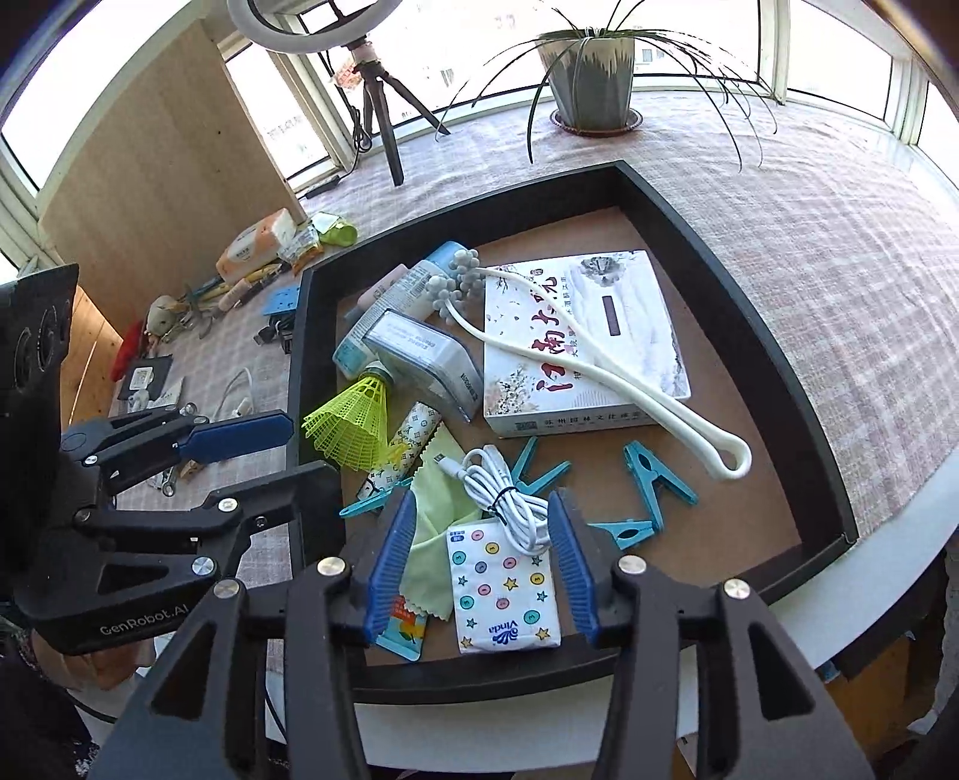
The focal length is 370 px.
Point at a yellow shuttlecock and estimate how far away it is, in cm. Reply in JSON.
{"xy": [347, 429], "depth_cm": 21.9}
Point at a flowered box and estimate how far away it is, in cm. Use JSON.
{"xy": [611, 291], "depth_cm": 22.2}
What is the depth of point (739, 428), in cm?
19.7
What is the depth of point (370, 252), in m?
0.309
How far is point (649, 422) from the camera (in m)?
0.208
